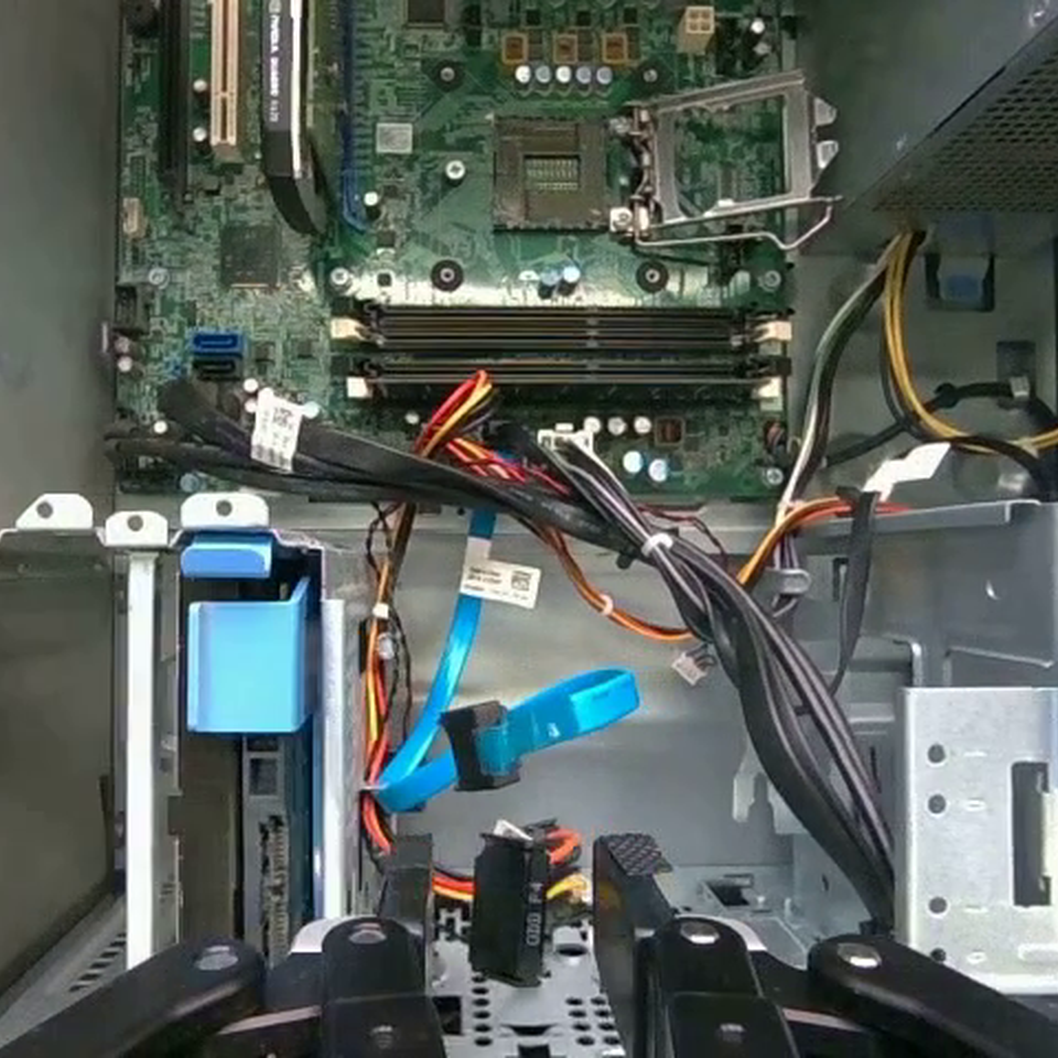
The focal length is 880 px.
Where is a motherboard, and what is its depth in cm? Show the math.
Pixel: (382, 199)
Edges: (122, 250), (785, 250)
Size in the image = 785 - 122 = 663 px
Physical size ≈ 24.0 cm
Distance = focal length · physical size / size in the image = 880 · 24.0 / 663 = 31.9 cm
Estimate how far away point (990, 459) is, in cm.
32.7
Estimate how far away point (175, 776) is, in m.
0.18
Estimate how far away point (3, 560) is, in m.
0.24
